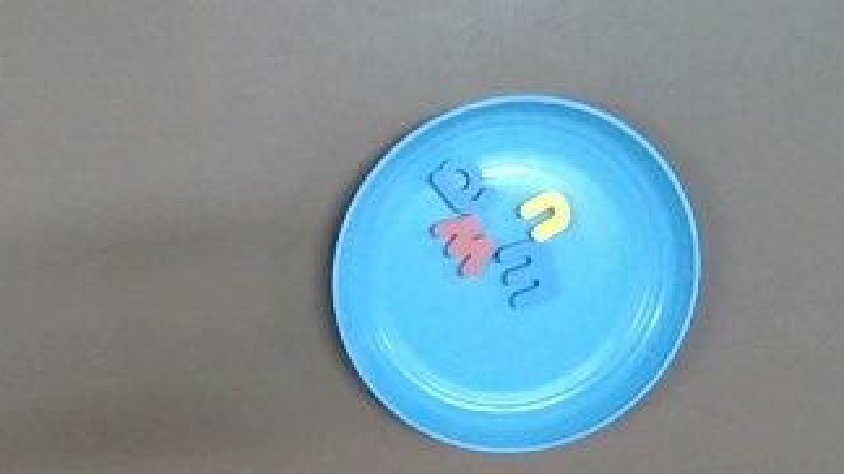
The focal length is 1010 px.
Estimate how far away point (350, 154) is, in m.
0.556
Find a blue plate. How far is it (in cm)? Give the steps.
Position in the image: (519, 253)
Endpoints: (334, 274), (699, 274)
Apparent size = 699 - 334 = 365 px
Physical size ≈ 19.6 cm
Depth = focal length · physical size / apparent size = 1010 · 19.6 / 365 = 54.2 cm
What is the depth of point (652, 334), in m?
0.559
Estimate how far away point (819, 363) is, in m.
0.574
